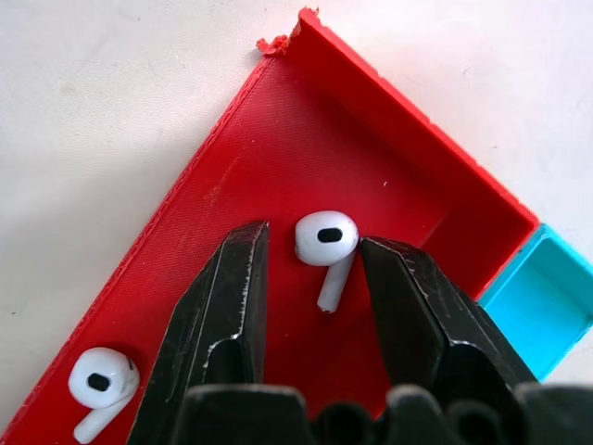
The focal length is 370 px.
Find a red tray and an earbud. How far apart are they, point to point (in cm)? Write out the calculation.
Red tray: pixel (316, 134), depth ~ 9.9 cm
Earbud: pixel (104, 380), depth ~ 9.6 cm
Difference in the image plane ~ 8.7 cm
Depth difference = 9.9 - 9.6 = 0.3 cm
Total distance = sqrt(difference in the image plane**2 + depth difference**2) = sqrt(8.7**2 + 0.3**2) = 8.7 cm
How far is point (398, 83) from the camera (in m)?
0.101
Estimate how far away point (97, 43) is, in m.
0.091
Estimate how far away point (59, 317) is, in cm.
9.9
